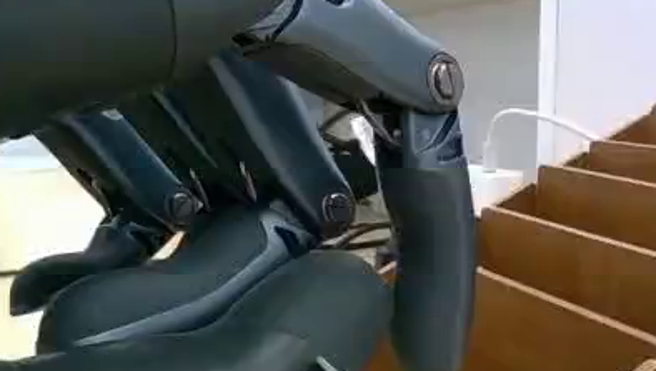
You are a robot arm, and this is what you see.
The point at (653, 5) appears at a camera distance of 0.427 metres.
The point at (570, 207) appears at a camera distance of 0.217 metres.
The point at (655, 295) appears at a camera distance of 0.163 metres.
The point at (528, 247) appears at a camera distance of 0.205 metres.
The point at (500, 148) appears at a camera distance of 0.401 metres.
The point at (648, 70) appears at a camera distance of 0.433 metres.
